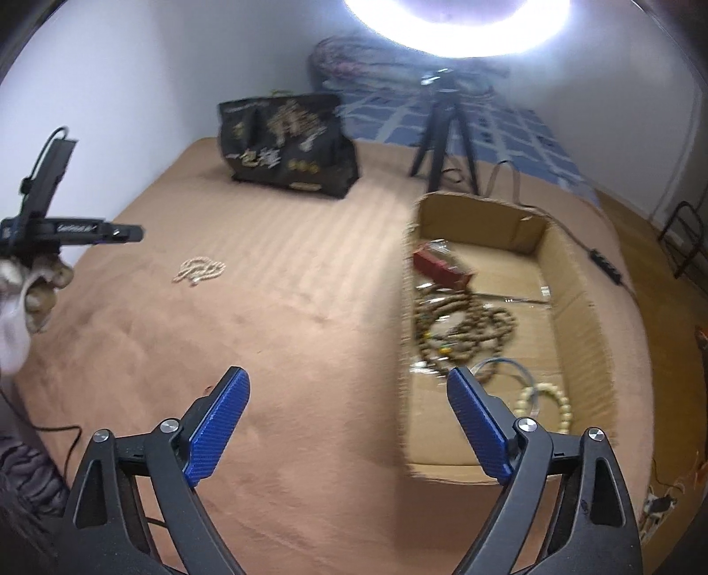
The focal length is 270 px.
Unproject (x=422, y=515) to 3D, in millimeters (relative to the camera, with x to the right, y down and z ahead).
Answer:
(55, 165, 147)

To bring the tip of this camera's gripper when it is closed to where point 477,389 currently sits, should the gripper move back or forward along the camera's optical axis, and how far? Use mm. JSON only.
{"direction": "back", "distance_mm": 42}

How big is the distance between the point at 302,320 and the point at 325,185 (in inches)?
8.19

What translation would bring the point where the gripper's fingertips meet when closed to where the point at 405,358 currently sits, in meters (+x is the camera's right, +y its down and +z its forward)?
(0.033, 0.003, 0.031)

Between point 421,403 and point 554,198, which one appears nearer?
point 421,403

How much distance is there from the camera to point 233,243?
0.329 m

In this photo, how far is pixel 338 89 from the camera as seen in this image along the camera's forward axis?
89.0 centimetres

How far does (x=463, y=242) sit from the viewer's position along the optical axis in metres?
0.300

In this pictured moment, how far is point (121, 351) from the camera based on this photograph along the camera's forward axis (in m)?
0.237

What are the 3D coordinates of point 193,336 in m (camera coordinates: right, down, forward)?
(-0.161, 0.044, 0.248)

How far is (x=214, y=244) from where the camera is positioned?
0.329 meters

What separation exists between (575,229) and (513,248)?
7.39 inches

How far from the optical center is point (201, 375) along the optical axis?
223 mm

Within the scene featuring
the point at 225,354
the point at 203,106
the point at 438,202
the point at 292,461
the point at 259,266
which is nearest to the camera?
the point at 292,461

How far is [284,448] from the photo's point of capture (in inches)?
7.28

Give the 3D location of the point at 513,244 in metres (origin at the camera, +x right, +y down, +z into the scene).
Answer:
(0.201, -0.060, 0.284)

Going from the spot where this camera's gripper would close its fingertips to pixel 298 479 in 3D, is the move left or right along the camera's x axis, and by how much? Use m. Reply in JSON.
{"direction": "left", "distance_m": 0.039}

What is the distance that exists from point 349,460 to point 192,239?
1.127 feet

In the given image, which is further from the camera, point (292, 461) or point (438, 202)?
point (438, 202)

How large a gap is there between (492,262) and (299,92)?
1052 millimetres

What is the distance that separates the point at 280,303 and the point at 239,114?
12.57 inches

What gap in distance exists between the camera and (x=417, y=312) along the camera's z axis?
234 mm

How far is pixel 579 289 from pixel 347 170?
0.326 meters

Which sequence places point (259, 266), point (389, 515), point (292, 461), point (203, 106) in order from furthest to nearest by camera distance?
point (203, 106) > point (259, 266) > point (292, 461) > point (389, 515)

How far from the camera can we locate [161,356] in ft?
0.770

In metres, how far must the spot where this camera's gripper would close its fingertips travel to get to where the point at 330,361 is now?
0.103
